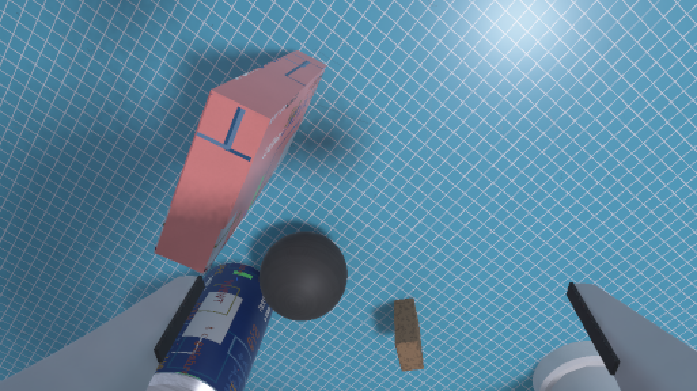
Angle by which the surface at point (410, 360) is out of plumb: 90°
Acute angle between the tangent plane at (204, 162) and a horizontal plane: 0°
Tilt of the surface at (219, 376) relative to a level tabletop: 90°
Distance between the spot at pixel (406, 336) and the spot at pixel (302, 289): 0.096 metres
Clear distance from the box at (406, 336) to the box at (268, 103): 0.159 metres
